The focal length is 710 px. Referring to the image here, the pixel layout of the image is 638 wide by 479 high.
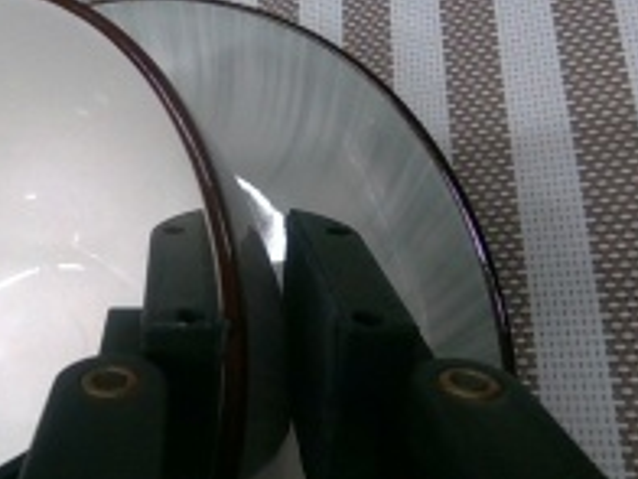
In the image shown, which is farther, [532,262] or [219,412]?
[532,262]

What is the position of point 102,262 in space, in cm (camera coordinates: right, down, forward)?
(-5.2, 0.6, 16.5)

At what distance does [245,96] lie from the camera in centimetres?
15.3

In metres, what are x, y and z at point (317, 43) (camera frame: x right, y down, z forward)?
(-0.001, -0.037, 0.135)

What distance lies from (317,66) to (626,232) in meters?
0.064

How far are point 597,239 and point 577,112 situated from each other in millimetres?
28

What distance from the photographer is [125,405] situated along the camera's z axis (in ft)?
0.215

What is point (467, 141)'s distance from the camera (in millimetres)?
158

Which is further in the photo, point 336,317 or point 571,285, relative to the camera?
point 571,285

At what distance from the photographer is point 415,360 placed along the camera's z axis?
78 millimetres

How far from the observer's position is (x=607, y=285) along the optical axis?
0.139 m

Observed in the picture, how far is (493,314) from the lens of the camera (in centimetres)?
9.7

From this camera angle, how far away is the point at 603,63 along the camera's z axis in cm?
15.8

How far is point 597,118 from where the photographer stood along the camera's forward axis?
0.153m

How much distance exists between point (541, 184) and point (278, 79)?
0.183 ft

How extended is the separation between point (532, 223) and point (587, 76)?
3.5 cm

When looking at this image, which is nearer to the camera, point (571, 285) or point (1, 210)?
point (571, 285)
